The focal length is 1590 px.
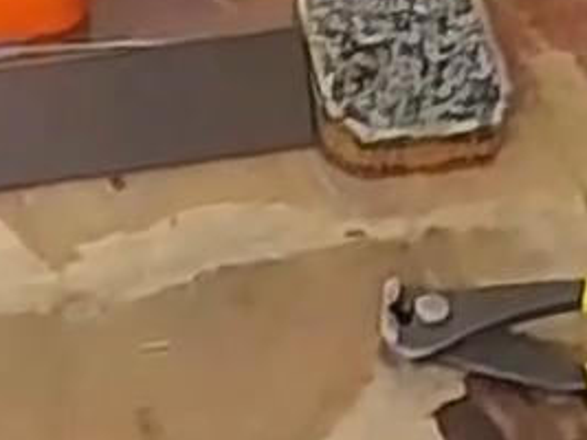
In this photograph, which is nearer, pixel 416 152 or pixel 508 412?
pixel 508 412

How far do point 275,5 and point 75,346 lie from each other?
0.520 feet

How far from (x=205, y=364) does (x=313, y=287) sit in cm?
4.2

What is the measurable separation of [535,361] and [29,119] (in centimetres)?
17.1

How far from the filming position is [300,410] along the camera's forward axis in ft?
1.465

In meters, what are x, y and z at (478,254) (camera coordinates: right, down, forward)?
(0.057, 0.010, 0.486)

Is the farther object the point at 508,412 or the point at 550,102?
the point at 550,102

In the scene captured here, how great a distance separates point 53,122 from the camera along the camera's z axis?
19.40 inches

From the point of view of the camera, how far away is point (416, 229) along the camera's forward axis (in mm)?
488

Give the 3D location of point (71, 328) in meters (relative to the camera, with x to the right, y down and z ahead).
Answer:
(-0.065, 0.032, 0.462)

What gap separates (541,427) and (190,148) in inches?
5.68

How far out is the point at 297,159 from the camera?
0.507 m

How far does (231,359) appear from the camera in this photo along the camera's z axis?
1.503ft

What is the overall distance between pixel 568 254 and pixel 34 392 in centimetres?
16.7

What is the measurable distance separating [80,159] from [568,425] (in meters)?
0.171

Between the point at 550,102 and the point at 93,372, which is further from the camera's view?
the point at 550,102

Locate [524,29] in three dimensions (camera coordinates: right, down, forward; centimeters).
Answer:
(7.9, -6.5, 54.2)

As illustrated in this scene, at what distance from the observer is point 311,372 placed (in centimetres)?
45.5

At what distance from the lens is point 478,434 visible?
44.0cm

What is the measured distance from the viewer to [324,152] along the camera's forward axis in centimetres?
50.5

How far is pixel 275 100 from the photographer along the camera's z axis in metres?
0.510
